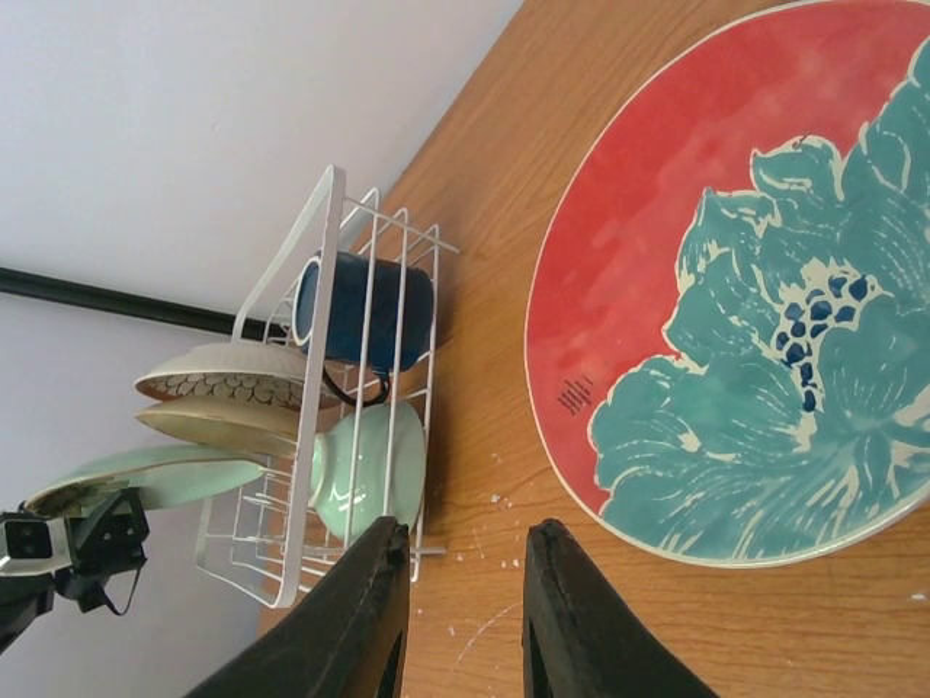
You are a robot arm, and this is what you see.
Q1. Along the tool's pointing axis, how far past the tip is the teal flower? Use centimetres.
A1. 9.2 centimetres from the fingertips.

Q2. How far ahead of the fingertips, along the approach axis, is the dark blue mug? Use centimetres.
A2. 30.4 centimetres more.

